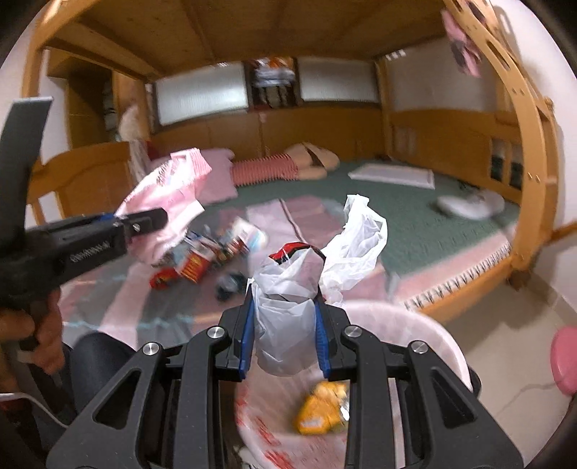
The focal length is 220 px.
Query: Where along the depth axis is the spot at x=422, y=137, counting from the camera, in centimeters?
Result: roughly 125.7 cm
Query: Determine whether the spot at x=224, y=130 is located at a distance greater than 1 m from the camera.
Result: yep
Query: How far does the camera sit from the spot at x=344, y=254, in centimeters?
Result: roughly 14.3 cm
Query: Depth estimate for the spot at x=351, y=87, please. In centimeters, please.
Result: roughly 152.6 cm
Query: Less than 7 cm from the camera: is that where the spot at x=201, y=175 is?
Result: nope
